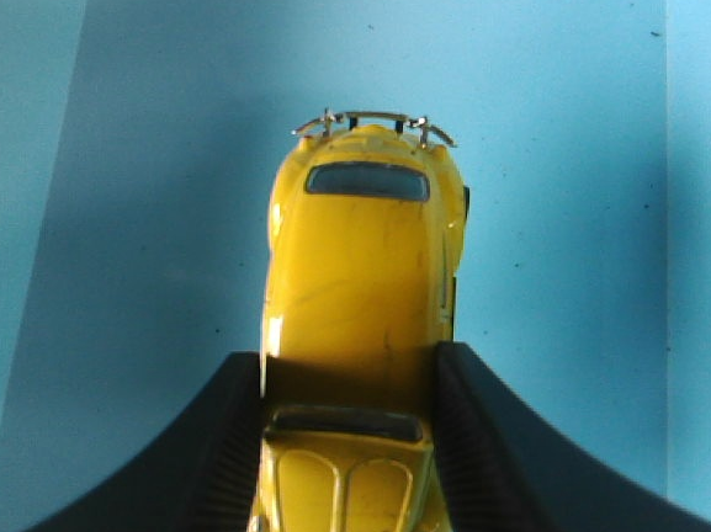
* **distance from the blue box at (x=155, y=149) to the yellow beetle at (x=361, y=285) (centimetres):** 14.9
* **distance from the spot at pixel (x=369, y=227) to the spot at pixel (x=579, y=152) (centimetres):** 11.8
* **distance from the spot at pixel (x=609, y=221) to the spot at pixel (x=249, y=320) (centimetres):** 12.3
* **distance from the spot at pixel (x=1, y=269) to the spot at pixel (x=335, y=473) (centimetres):** 17.0
* **sensor-to-blue box at (x=155, y=149) distance (centimetres):** 22.4
* **the yellow beetle at (x=361, y=285) depth value (centimetres):** 10.5
* **the spot at pixel (x=335, y=473) camera depth (centimetres):** 10.4
